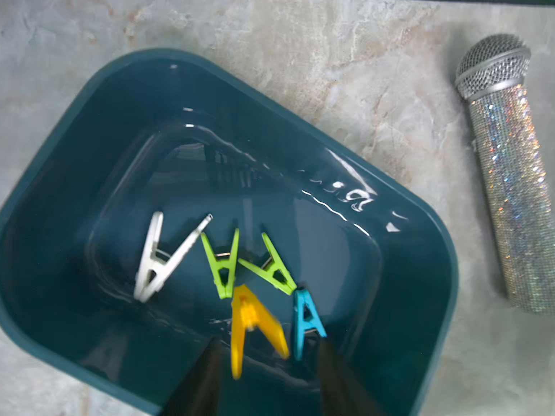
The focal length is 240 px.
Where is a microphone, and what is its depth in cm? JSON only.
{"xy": [511, 195], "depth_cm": 21.3}
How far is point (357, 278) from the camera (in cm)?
20.6
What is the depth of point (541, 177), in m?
0.207
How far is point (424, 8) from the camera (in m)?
0.246
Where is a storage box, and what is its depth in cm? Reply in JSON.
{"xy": [58, 180], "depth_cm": 13.3}
